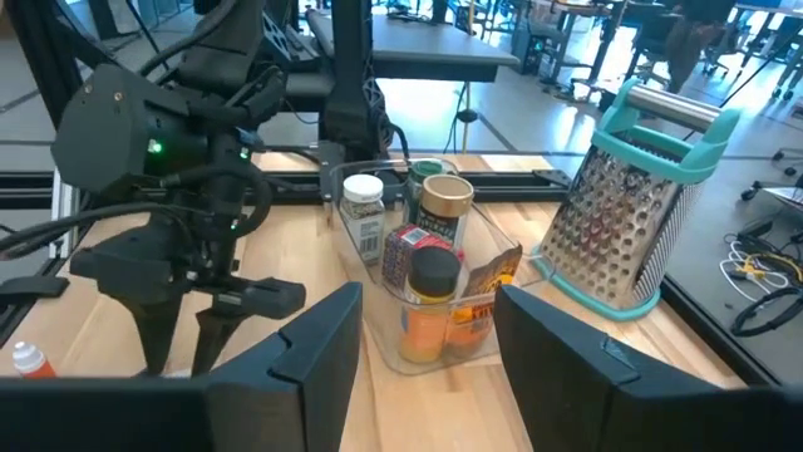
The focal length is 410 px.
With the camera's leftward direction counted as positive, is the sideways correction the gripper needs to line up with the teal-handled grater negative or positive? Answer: negative
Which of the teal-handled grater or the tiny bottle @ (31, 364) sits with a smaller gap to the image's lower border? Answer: the tiny bottle
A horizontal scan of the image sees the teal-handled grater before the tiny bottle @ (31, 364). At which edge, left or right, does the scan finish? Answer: left
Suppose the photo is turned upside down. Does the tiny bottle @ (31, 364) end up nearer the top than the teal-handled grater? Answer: yes
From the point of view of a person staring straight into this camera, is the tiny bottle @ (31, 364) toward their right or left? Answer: right
